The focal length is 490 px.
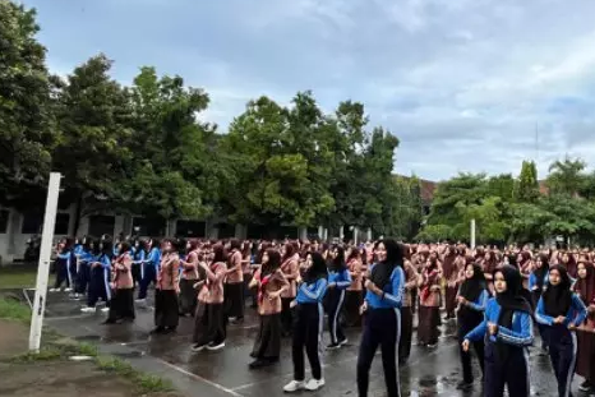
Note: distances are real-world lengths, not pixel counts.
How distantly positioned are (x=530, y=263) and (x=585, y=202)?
20.5 metres

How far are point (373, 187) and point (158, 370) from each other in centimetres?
2734

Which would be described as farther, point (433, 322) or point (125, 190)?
point (125, 190)

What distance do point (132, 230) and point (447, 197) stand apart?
19.7 meters

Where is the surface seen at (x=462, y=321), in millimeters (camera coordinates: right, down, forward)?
(2368, 1759, 6598)

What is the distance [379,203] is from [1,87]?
2155 centimetres

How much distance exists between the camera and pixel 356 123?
1293 inches

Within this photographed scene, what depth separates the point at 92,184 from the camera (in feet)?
81.9

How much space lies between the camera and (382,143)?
34197mm

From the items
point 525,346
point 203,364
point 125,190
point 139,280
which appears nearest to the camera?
point 525,346

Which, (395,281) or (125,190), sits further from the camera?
(125,190)

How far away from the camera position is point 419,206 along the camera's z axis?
49.1 metres

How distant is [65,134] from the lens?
80.7ft

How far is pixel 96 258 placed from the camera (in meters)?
14.4

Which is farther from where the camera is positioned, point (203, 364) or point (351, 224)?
point (351, 224)

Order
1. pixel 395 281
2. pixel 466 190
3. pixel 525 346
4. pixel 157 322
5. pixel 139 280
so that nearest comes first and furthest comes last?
pixel 525 346, pixel 395 281, pixel 157 322, pixel 139 280, pixel 466 190

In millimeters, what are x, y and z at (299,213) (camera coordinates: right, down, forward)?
(331, 908, 28246)

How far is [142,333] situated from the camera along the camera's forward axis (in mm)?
10674

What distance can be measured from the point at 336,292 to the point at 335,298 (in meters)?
0.17

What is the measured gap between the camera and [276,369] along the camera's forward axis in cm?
764

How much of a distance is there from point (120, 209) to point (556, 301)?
2567 cm

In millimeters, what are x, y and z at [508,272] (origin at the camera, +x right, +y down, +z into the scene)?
(1878, 660, 4037)

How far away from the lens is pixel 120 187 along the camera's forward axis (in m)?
26.0
